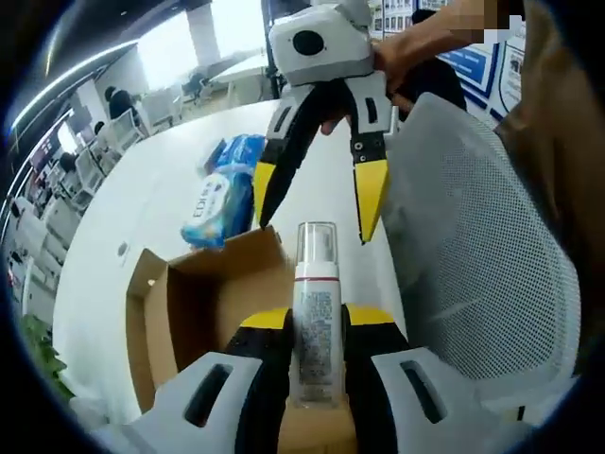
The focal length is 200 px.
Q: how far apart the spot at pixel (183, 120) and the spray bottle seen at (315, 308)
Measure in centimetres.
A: 395.5
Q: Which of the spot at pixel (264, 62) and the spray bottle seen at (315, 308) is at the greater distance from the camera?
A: spot at pixel (264, 62)
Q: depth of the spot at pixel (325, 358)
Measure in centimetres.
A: 8.4
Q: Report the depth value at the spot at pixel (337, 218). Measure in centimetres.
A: 34.0
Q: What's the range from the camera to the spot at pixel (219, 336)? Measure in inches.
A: 8.9
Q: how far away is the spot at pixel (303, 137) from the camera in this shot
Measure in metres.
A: 0.160
